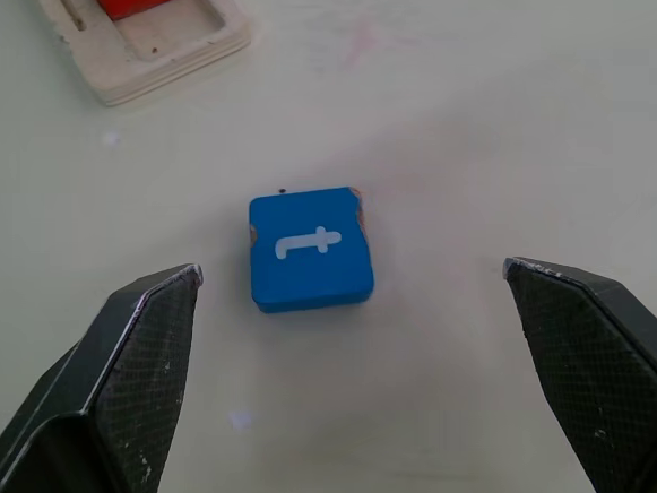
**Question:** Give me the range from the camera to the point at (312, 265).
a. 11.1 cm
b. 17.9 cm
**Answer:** a.

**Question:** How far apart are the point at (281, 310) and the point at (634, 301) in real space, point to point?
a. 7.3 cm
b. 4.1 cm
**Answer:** a.

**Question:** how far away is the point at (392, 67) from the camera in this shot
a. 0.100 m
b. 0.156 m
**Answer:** b.

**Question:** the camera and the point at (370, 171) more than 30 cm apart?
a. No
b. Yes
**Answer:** a.

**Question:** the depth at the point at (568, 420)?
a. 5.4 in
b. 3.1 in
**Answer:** b.

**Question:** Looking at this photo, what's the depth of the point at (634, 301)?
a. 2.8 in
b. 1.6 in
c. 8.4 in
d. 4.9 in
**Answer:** a.

